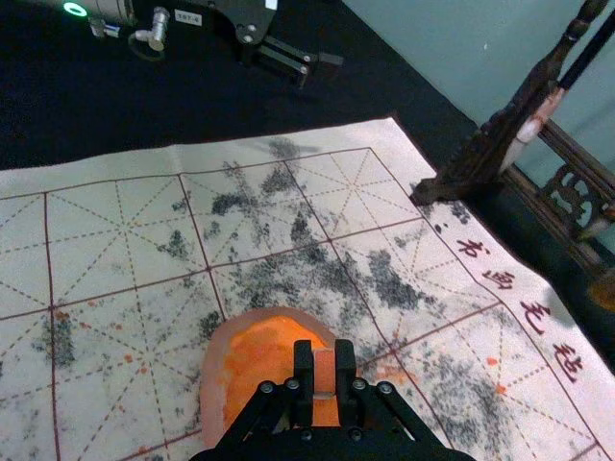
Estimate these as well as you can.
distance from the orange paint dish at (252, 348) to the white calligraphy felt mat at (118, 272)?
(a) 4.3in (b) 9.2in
(a) 4.3in
